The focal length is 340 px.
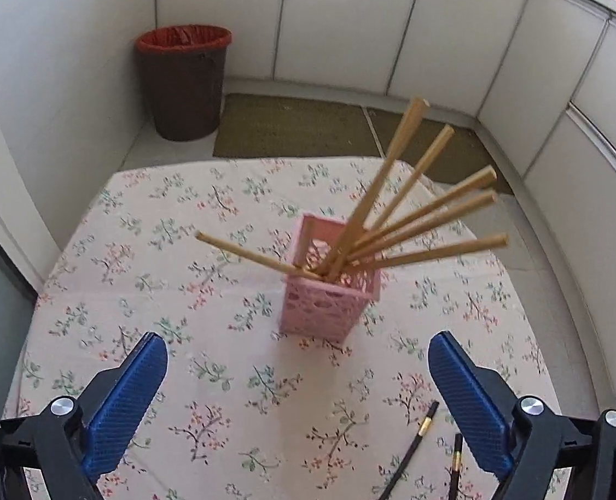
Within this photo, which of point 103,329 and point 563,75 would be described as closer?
point 103,329

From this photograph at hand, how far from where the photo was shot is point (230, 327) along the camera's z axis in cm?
32.4

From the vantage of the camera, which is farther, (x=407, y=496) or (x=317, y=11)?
(x=317, y=11)

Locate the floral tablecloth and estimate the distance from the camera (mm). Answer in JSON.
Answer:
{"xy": [212, 411], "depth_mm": 270}

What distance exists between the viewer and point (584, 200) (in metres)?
0.671

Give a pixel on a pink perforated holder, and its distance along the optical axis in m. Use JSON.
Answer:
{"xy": [327, 300], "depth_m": 0.269}

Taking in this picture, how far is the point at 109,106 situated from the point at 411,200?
71.6 cm

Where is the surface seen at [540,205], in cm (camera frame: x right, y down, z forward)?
(71.7, -13.3, 85.3)

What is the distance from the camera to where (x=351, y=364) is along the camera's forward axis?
321mm

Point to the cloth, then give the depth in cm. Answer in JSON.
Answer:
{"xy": [382, 475], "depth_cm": 25.4}

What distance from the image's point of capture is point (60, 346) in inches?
10.61

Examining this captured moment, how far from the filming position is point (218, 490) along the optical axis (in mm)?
226

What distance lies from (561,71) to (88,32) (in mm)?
1227

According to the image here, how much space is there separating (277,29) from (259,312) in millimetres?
937

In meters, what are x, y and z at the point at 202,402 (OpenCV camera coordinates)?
(-0.095, 0.139, 0.273)

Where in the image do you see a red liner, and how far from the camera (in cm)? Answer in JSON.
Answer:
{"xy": [183, 37], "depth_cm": 80.9}

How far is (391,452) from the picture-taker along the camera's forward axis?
26.9 centimetres

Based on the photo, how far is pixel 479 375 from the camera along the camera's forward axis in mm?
82

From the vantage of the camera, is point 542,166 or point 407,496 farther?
point 542,166

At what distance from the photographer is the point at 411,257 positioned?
0.233m

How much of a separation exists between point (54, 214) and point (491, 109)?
4.542 feet
